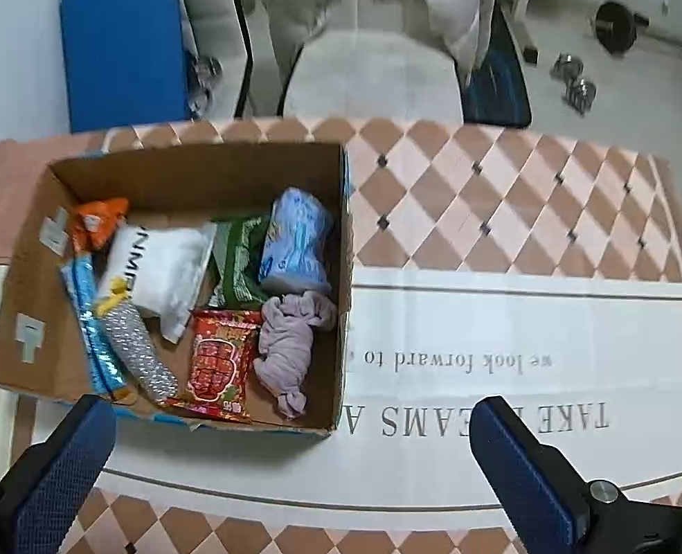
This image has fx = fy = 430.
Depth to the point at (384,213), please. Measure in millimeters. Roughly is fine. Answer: 474 millimeters
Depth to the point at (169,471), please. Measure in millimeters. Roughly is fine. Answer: 370 millimeters
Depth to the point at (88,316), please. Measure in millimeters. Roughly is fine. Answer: 388 millimeters
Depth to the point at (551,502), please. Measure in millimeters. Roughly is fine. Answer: 72 millimeters
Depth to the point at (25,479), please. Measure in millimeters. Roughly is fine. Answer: 64 millimeters
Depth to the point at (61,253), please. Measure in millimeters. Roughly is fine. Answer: 415 millimeters
